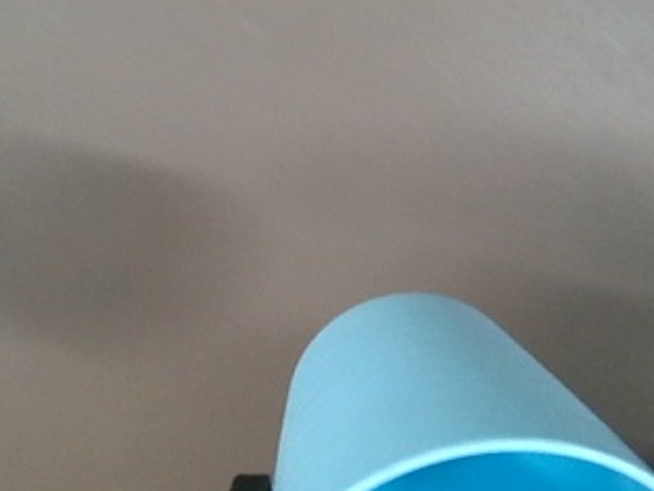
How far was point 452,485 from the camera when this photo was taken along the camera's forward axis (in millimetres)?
208

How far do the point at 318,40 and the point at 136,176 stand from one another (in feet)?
0.29

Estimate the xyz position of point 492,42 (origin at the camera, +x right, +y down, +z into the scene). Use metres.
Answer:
(0.065, -0.080, 0.319)

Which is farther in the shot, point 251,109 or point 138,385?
point 138,385

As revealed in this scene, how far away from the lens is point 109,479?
360 millimetres

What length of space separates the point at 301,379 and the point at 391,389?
49 millimetres

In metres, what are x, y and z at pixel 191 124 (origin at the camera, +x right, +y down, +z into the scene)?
(-0.054, -0.048, 0.320)

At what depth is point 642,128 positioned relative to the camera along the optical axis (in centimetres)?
33.3

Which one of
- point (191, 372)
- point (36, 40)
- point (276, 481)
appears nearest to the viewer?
point (276, 481)

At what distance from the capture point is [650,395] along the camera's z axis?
1.208 feet

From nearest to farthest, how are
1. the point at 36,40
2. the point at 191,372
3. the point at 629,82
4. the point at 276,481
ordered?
the point at 276,481 < the point at 36,40 < the point at 629,82 < the point at 191,372

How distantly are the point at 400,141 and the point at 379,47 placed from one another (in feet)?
0.12

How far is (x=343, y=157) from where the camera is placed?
0.33 m

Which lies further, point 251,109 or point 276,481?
point 251,109

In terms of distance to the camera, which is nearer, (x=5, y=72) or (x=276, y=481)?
(x=276, y=481)

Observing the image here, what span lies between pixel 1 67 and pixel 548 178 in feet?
0.73

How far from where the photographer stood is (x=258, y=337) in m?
0.35

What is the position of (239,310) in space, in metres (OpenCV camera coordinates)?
(-0.037, 0.027, 0.342)

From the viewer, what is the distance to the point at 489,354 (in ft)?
0.56

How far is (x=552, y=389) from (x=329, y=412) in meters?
0.04

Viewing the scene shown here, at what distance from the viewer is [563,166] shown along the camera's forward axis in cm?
33.5

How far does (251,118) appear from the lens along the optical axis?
1.052 ft

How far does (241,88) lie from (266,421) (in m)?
0.14
